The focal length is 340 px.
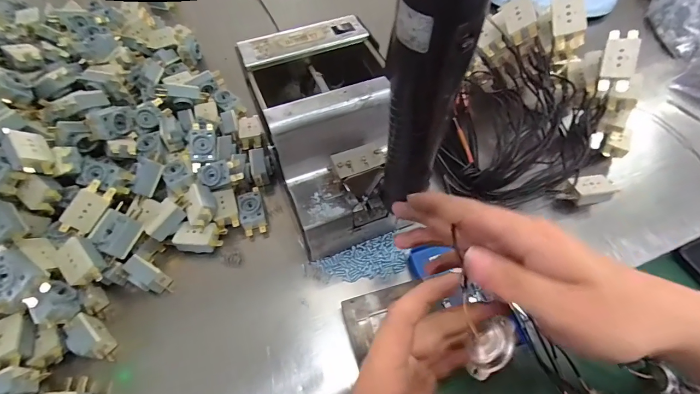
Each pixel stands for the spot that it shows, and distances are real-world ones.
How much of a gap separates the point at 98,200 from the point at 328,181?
0.229 meters

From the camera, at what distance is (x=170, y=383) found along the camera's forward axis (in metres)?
0.300

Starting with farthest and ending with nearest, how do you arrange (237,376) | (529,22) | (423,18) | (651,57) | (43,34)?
(651,57) → (43,34) → (529,22) → (237,376) → (423,18)

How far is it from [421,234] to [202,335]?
0.226 metres

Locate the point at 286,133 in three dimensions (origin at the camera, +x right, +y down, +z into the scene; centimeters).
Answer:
(-5.0, -5.1, 27.1)

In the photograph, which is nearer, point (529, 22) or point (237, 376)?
point (237, 376)

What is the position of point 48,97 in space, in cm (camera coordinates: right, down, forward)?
(-32.7, -10.8, 36.9)

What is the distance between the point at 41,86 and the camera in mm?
362

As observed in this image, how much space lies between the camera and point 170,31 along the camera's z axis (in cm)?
50.1

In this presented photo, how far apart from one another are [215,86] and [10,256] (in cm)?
29.9

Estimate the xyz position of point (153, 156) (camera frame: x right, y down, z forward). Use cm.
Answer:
(-21.5, -4.5, 37.3)

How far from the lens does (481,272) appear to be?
19.2cm

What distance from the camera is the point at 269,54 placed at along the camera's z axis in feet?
1.014

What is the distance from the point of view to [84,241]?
1.044 ft

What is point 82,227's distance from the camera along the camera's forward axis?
33.0 cm

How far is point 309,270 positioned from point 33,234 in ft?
0.887

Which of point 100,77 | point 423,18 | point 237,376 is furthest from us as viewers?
point 100,77

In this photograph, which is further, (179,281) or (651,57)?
(651,57)

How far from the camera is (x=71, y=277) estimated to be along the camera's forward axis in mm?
305

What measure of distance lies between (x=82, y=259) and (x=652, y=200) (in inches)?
23.72

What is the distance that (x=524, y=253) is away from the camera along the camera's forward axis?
0.194 m

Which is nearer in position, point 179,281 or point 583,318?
point 583,318

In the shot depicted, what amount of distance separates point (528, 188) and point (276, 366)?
1.025 feet
